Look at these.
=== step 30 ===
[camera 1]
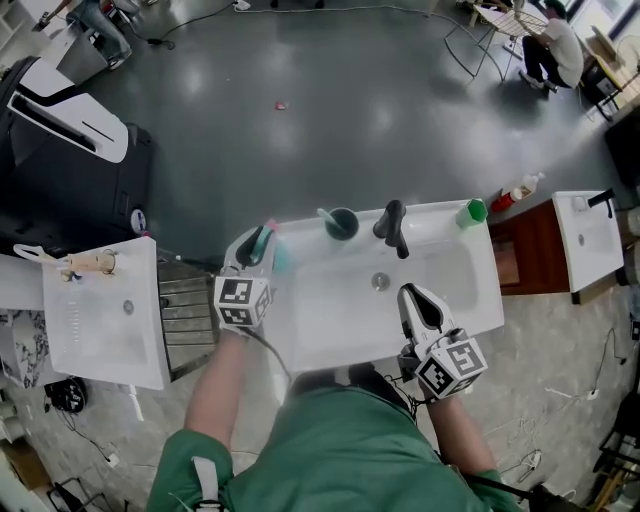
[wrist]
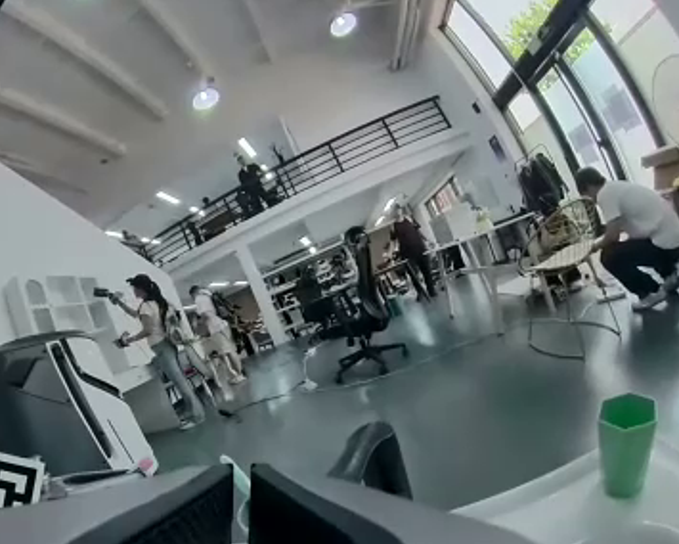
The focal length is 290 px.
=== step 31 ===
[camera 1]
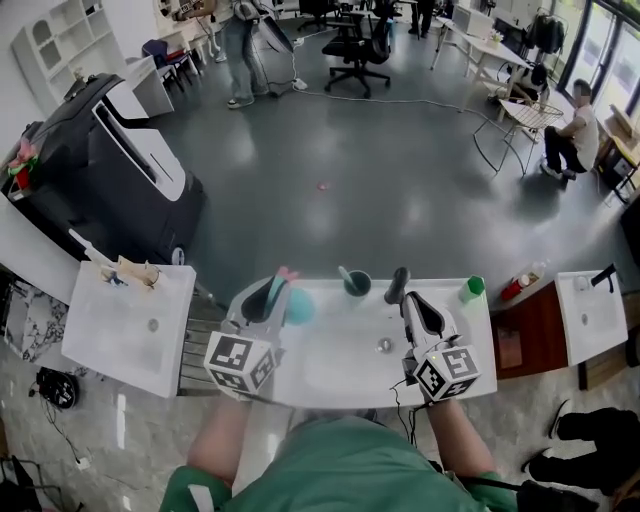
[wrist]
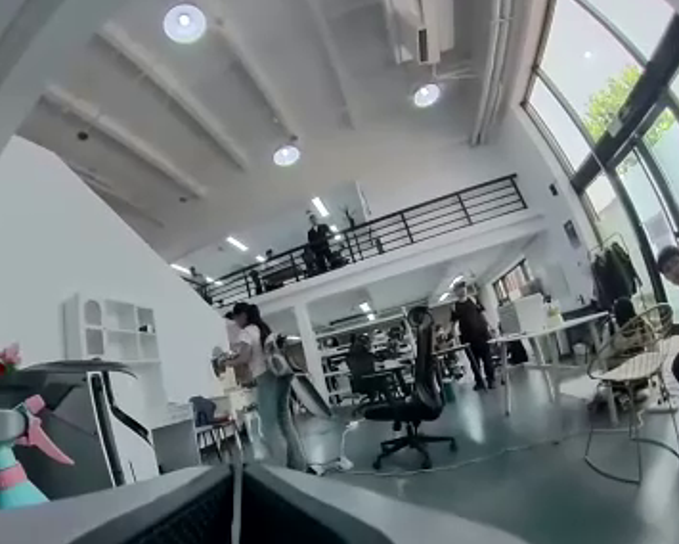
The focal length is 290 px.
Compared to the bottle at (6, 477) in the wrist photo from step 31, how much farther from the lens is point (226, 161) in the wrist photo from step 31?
Approximately 5.98 m
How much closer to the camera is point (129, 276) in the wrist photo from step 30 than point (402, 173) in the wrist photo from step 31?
3.22 m
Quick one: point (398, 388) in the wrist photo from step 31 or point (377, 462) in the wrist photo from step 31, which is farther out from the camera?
Point (398, 388) in the wrist photo from step 31
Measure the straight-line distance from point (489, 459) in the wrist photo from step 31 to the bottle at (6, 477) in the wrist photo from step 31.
Approximately 2.26 m
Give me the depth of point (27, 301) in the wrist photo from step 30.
Approximately 1.39 m
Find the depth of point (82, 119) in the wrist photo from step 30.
Approximately 3.93 m
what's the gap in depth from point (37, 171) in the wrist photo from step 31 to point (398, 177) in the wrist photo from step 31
Approximately 4.46 m
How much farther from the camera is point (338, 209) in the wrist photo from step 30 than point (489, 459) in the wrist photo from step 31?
4.39 m
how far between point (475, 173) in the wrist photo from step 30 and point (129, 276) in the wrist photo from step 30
Approximately 6.09 m
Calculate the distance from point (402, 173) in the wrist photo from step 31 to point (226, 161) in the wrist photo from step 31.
Approximately 3.74 m
